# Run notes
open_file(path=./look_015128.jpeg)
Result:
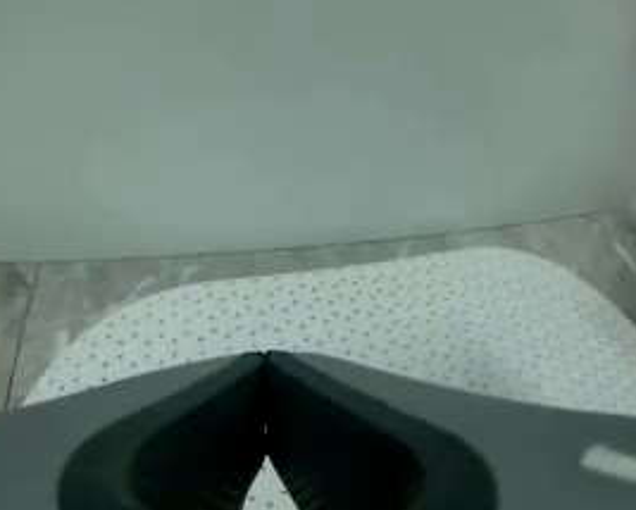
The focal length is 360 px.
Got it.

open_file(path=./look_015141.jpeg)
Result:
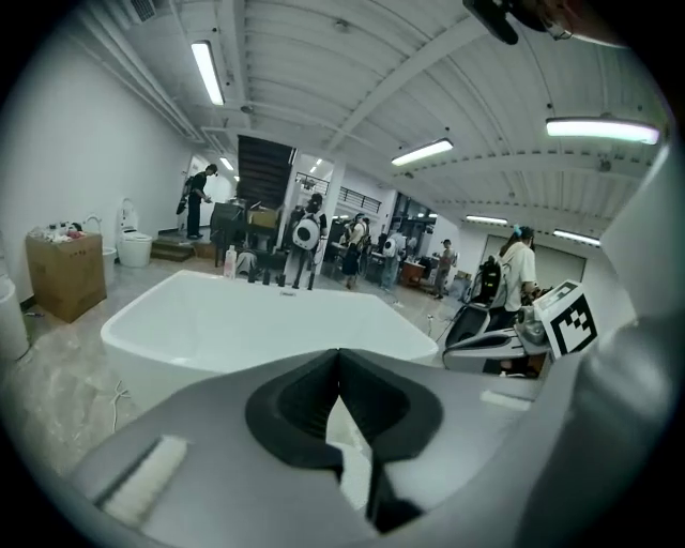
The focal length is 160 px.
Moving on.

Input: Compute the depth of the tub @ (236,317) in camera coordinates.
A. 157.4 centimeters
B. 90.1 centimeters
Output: B
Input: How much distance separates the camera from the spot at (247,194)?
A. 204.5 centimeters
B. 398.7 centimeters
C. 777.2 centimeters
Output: B
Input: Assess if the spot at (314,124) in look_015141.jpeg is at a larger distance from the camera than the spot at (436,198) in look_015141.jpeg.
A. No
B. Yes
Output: A
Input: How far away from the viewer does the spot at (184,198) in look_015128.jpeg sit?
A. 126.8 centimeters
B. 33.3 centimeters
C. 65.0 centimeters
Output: B
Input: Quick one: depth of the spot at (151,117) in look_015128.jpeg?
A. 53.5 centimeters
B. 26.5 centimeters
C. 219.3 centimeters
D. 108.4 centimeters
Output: B
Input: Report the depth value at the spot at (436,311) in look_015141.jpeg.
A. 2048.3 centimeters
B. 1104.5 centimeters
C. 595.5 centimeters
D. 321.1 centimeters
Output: D
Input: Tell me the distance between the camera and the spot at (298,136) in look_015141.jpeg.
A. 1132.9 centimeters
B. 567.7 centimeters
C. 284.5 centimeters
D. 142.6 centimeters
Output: C
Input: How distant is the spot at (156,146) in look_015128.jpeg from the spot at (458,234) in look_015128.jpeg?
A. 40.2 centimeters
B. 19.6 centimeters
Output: A
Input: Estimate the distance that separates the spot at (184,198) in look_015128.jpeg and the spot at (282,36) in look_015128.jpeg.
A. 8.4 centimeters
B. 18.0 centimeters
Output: B
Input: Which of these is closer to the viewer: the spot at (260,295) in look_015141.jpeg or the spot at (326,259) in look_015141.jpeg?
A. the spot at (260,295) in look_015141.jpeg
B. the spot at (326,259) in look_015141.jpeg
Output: A
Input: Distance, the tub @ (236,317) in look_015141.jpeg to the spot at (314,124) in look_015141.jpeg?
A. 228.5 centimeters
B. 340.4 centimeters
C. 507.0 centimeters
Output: B
